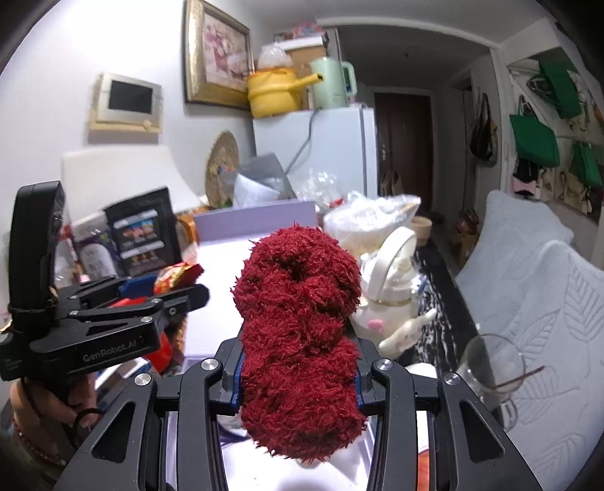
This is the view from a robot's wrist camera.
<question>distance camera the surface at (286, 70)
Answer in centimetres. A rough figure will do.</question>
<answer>71 cm</answer>
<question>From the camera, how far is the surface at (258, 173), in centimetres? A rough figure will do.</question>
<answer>52 cm</answer>
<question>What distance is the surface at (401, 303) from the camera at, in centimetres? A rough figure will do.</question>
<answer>26 cm</answer>
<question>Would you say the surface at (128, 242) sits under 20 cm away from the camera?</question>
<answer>No</answer>
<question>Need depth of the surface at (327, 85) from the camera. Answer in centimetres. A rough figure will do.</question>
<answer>75 cm</answer>
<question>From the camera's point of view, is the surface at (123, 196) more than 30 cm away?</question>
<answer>Yes</answer>
